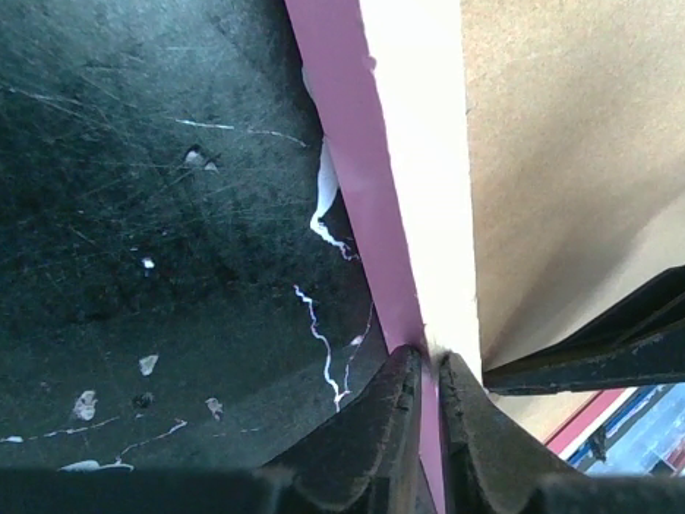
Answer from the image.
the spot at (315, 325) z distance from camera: 5.5 in
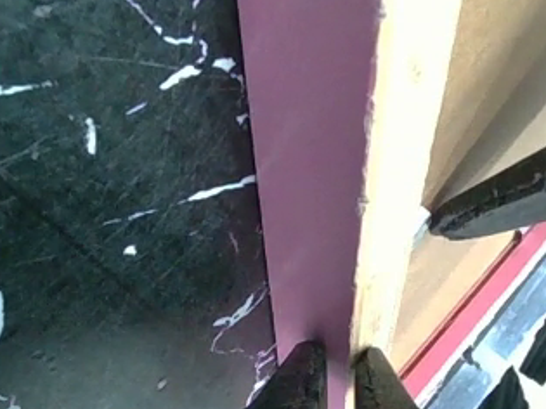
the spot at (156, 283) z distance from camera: 4.3 in
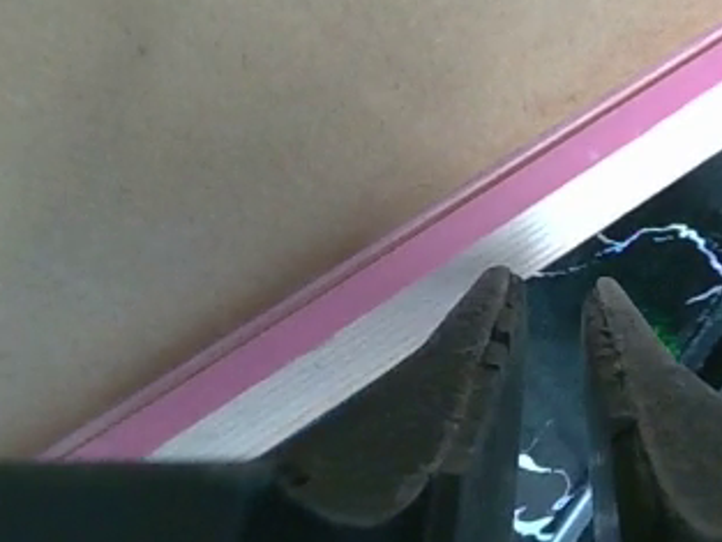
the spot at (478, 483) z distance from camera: 3.4 in
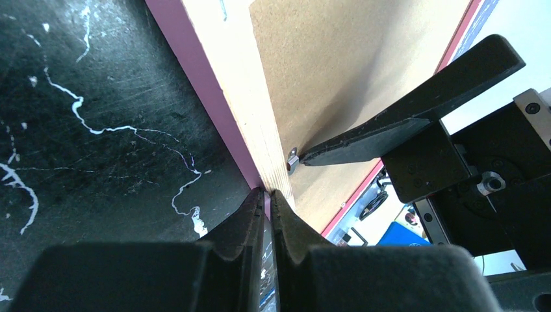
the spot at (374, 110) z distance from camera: 9.9 in
